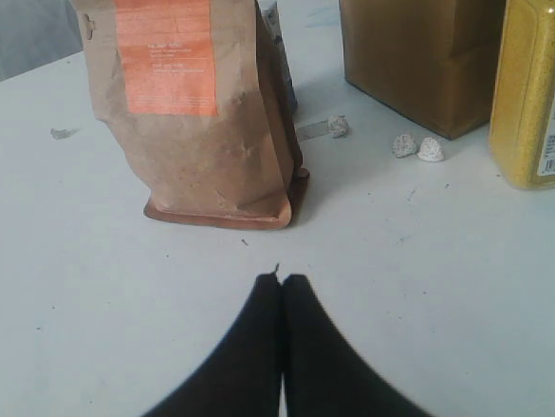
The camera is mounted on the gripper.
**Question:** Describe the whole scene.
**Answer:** A brown paper bag with an orange label stands on a pale tabletop, with a brown box and a yellow container to its right. A few small, pale lumps lie on the surface near the box. The dark tips of a gripper reach in from the bottom edge.

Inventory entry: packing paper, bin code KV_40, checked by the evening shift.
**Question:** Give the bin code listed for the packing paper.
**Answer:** KV_40

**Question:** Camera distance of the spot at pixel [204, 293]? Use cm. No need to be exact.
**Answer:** 30 centimetres

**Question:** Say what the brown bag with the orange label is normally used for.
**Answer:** It is normally used to hold and store packaged goods.

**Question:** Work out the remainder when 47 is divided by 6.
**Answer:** 5

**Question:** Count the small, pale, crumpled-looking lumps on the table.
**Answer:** Three

